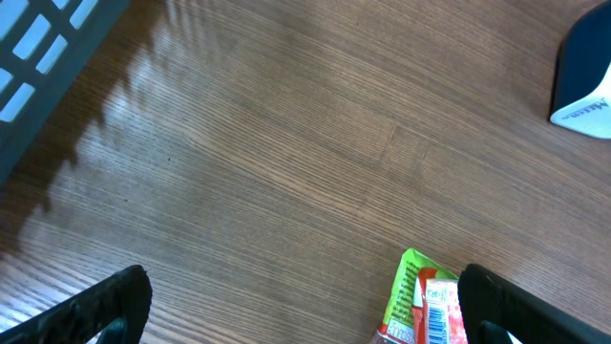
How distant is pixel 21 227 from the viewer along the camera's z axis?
0.229 m

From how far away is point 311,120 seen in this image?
0.921 ft

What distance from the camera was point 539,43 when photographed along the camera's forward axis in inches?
13.40

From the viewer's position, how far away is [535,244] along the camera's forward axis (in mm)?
306

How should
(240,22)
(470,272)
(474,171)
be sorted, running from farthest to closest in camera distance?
(474,171)
(240,22)
(470,272)

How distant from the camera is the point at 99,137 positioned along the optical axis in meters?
0.246

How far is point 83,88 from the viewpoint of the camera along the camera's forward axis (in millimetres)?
248

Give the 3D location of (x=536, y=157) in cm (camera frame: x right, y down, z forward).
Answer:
(24.0, -1.6, 32.0)

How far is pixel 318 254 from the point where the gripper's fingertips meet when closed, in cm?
17.5

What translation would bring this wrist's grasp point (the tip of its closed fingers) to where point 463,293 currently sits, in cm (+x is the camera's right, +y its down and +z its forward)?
(4.8, 0.2, -0.4)

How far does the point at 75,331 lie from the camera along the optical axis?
0.068 m

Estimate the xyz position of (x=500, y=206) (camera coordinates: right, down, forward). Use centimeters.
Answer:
(19.3, 3.3, 30.4)

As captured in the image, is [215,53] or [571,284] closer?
[215,53]

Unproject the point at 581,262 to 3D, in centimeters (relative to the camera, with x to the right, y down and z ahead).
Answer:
(28.2, 9.1, 31.3)

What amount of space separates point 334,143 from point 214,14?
0.159 meters

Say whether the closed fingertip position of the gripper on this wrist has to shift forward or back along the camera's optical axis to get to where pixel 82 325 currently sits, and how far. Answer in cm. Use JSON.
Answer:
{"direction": "back", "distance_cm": 2.6}

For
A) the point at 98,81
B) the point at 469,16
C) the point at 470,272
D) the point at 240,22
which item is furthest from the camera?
the point at 469,16

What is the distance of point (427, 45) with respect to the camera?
12.33 inches

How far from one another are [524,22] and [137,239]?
44.5cm

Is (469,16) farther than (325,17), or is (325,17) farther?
(469,16)

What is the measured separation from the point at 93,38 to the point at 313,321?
11.25 inches

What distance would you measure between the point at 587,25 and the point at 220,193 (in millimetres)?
388

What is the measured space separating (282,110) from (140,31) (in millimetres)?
138

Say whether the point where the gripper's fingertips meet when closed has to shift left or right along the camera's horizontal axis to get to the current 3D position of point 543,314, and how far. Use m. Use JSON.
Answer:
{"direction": "right", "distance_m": 0.049}

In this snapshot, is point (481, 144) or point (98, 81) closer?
point (98, 81)

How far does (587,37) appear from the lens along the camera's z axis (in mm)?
297

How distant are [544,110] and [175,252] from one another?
0.392m
